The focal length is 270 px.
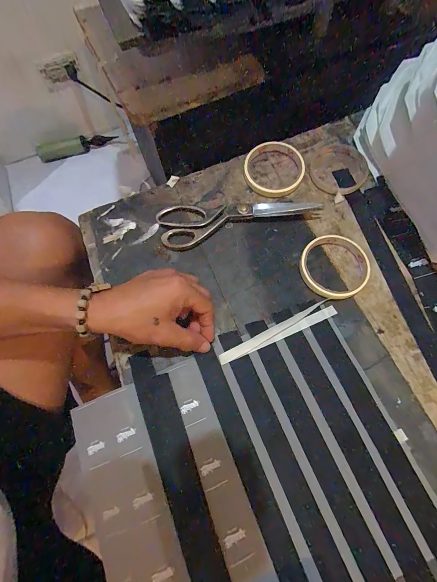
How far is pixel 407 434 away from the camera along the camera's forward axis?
0.291 meters

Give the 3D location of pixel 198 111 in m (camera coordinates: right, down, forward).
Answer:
(-0.034, -0.308, 0.459)

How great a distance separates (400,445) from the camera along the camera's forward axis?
0.290 metres

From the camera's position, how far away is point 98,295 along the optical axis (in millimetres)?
263

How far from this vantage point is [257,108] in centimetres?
48.4

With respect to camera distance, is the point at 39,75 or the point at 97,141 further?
the point at 97,141

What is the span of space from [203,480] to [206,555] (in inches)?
2.34

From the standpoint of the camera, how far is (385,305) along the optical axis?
0.341 m

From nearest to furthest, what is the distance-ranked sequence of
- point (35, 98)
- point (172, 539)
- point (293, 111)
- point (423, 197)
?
point (172, 539) → point (423, 197) → point (293, 111) → point (35, 98)

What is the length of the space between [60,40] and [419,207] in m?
0.936

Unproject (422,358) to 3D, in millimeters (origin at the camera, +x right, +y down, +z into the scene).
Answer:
(241, 80, 318)

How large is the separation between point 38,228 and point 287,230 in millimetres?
335

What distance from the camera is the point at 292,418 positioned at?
31.7cm

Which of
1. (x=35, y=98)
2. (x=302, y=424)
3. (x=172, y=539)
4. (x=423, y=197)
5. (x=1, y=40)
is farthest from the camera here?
(x=35, y=98)

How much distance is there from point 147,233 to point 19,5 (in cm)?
73.6

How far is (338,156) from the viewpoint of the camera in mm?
417

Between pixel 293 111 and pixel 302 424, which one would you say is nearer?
pixel 302 424

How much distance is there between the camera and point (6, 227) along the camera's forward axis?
342 millimetres

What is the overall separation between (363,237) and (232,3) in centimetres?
31.9

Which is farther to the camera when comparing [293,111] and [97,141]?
[97,141]

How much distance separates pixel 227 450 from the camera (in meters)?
0.285

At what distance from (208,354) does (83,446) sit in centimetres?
16.5

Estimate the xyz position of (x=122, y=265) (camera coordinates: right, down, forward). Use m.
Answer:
(-0.130, -0.034, 0.365)
